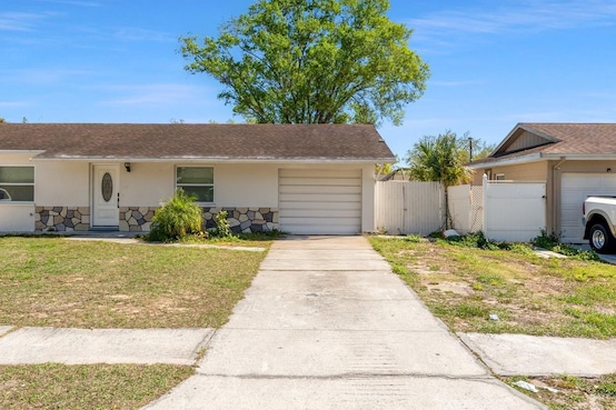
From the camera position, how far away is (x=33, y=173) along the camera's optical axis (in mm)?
16338

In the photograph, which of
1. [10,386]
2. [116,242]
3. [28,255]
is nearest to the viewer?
[10,386]

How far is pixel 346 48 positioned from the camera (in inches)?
1228

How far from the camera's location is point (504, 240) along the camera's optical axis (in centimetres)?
1471

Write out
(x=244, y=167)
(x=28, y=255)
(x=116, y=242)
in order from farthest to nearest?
(x=244, y=167) > (x=116, y=242) > (x=28, y=255)

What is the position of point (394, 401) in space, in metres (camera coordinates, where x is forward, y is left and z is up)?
(3.95, -0.69, -1.59)

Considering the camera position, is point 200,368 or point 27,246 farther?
point 27,246

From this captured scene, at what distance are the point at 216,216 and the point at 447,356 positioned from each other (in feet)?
39.2

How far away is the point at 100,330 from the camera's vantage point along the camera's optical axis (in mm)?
5662

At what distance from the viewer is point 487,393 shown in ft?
13.5

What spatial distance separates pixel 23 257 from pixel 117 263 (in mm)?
2397

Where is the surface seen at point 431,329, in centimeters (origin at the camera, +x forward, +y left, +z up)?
(588, -149, -150)

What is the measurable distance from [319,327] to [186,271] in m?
4.11

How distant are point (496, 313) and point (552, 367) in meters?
1.86

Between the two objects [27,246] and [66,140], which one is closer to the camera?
[27,246]

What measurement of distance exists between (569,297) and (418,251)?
5132 mm

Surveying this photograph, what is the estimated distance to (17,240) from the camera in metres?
14.1

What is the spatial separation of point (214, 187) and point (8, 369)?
39.0 feet

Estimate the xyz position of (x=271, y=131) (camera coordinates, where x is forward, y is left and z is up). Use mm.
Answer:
(17988, 1337, 2720)

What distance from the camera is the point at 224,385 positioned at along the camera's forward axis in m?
4.25

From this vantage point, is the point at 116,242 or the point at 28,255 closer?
the point at 28,255

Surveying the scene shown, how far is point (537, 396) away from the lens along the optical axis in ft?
13.5

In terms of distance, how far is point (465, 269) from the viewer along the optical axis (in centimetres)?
1003
